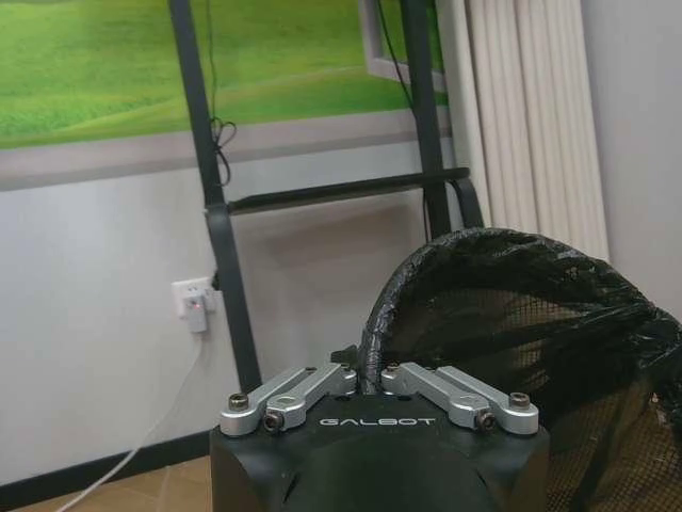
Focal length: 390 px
- distance from camera to the spot at pixel (279, 218): 0.855 metres.
- closer to camera (the spot at pixel (542, 65) vs the spot at pixel (57, 61)): The spot at pixel (57, 61).
- real distance the spot at pixel (75, 149) to the spot at pixel (542, 65): 1.000 metres.
